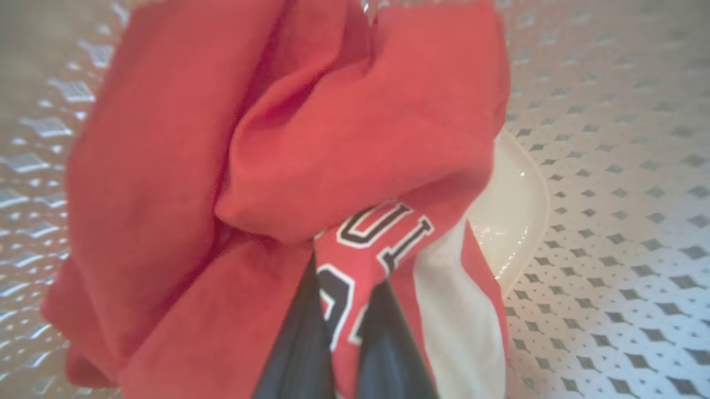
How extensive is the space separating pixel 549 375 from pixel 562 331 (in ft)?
0.074

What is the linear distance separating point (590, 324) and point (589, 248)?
1.50 inches

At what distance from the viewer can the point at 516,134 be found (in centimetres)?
14.8

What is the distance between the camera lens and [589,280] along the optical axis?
0.439 ft

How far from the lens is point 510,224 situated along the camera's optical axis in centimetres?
16.6

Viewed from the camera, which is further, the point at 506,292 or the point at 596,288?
the point at 506,292

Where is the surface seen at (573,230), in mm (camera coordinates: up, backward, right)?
(-21, -148, 122)

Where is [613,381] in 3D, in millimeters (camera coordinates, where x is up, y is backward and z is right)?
(-80, -106, 109)

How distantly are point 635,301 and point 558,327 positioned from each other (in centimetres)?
3.6

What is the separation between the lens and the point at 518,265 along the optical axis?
0.166 meters

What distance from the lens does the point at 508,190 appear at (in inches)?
6.38

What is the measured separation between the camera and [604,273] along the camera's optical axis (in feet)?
0.427

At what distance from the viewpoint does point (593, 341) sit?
0.397 feet

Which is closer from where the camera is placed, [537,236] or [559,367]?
[559,367]

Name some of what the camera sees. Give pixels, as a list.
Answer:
- thin clothing (355,139)

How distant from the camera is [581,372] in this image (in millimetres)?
118
